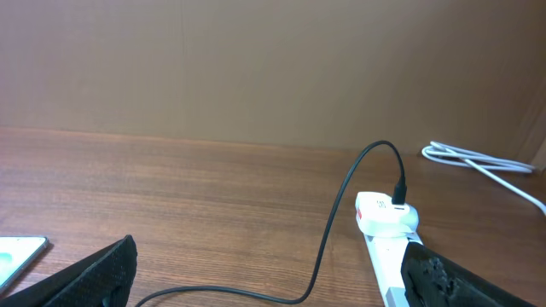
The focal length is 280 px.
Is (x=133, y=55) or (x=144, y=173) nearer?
(x=144, y=173)

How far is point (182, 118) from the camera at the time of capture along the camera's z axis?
62.0 cm

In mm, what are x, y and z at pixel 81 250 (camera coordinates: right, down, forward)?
(-227, 117, 329)

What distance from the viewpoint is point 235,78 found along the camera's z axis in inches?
22.61

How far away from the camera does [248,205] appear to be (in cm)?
42.6

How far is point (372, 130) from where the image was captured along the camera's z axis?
605 mm

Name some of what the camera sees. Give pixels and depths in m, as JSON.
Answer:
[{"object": "strip", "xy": [391, 261], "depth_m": 0.307}]

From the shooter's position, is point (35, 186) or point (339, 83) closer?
point (35, 186)

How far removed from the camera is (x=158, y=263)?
31.7 cm

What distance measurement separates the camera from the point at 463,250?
0.358 m

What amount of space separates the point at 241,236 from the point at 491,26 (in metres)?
0.578

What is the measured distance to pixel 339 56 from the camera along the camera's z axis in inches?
21.39

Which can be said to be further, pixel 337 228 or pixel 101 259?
pixel 337 228

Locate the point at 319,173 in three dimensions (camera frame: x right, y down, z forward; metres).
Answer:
(0.093, 0.039, 0.525)

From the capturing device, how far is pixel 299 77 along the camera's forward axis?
1.855 feet

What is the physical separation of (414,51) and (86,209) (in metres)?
0.625

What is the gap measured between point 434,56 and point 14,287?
710mm

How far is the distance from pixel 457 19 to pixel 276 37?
0.333 m
